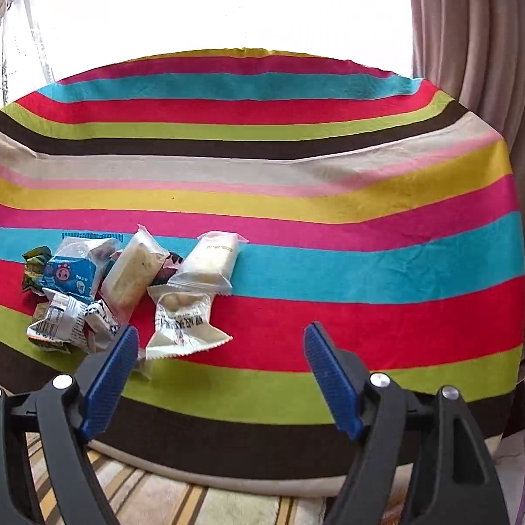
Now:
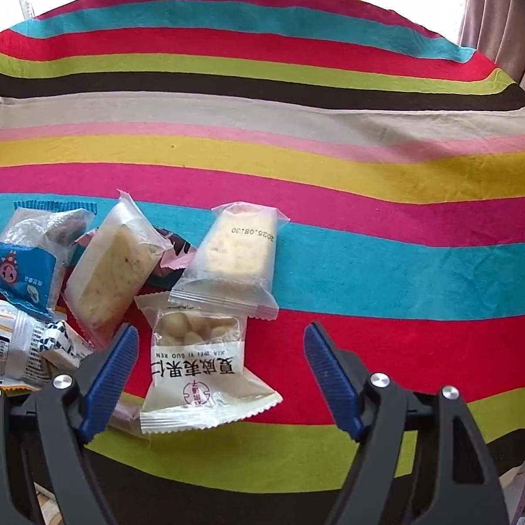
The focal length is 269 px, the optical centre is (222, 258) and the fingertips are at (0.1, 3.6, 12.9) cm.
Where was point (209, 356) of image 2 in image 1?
[189, 315]
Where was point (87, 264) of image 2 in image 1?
[117, 268]
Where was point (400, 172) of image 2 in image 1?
[342, 200]
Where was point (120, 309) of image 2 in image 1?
[138, 294]
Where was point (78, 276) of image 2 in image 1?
[111, 276]
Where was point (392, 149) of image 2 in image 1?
[336, 184]
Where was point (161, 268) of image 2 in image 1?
[164, 268]
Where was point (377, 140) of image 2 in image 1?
[325, 179]
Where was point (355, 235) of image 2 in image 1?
[299, 249]
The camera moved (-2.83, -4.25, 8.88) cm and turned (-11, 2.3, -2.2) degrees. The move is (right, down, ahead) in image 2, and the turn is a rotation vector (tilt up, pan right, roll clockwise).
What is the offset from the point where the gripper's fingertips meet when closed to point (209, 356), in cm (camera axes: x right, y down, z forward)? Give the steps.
In image 1: (189, 315)
Lens distortion: small
With the camera's turn undone = (189, 315) rotated by (11, -2.3, 2.2) degrees = (178, 261)
Shift in y = 261 - 356 = -95 px
Pixels from centre = 261 - 258 = 3 px
Depth = (focal length * move down - pixels from centre * move ahead) / shift = (269 * (-4.25) - 3 * 8.88) / (-95) = (-1143.25 - 26.64) / (-95) = -1169.89 / (-95) = 12.3 cm
Right of the camera ~ -0.6 cm
Down from the camera ~ 4.7 cm
Offset = (right, down, depth) - fingertips = (-0.6, 4.7, 12.3) - (0.1, 3.6, 12.9) = (-0.7, 1.1, -0.6) cm
Between the fingers? yes
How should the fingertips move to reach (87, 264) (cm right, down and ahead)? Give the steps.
In image 1: (117, 268)
Lens distortion: large, but it mostly cancels out here
With the camera's turn undone = (117, 268) rotated by (11, -2.3, 2.2) degrees = (104, 211)
Shift in y = 211 - 264 = -53 px
Pixels from centre = 211 - 258 = -47 px
Depth = (focal length * move down - pixels from centre * move ahead) / shift = (269 * (-4.25) - (-47) * 8.88) / (-53) = (-1143.25 - (-417.36)) / (-53) = -725.89 / (-53) = 13.7 cm
Right of the camera ~ -7.6 cm
Down from the camera ~ 0.3 cm
Offset = (right, down, depth) - fingertips = (-7.6, 0.3, 13.7) - (0.1, 3.6, 12.9) = (-7.7, -3.3, 0.8) cm
Between the fingers? no
